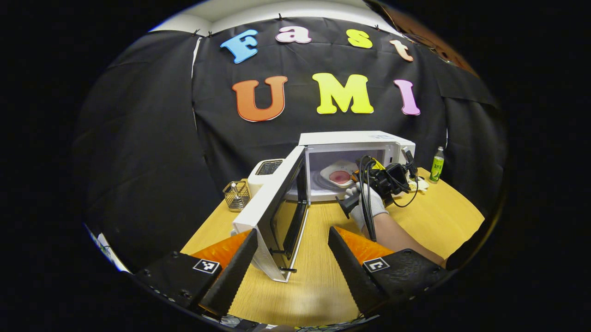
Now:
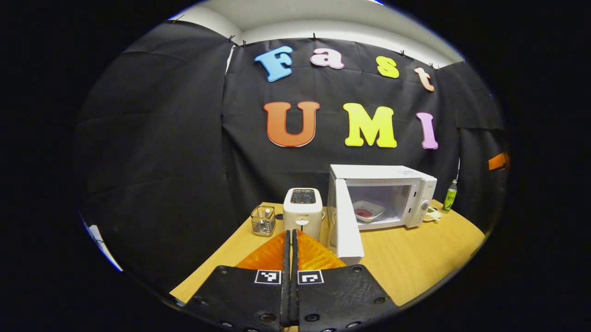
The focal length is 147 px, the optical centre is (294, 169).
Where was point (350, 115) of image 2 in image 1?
[320, 84]
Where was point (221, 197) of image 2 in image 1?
[204, 179]
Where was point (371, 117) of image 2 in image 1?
[343, 85]
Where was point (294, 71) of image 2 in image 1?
[260, 51]
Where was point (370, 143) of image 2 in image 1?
[344, 109]
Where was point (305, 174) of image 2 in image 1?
[280, 146]
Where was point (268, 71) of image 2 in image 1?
[233, 54]
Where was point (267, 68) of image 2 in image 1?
[233, 52]
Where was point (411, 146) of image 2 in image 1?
[390, 112]
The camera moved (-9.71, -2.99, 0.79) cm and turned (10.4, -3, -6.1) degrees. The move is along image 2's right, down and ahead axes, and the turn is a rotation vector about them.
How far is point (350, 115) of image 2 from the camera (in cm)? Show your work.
Match in image 1: (320, 84)
Lens distortion: too large to triangulate
Depth by eye ≈ 79.4 cm
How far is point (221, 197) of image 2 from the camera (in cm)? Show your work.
Match in image 1: (204, 179)
Lens distortion: too large to triangulate
Depth by eye ≈ 79.8 cm
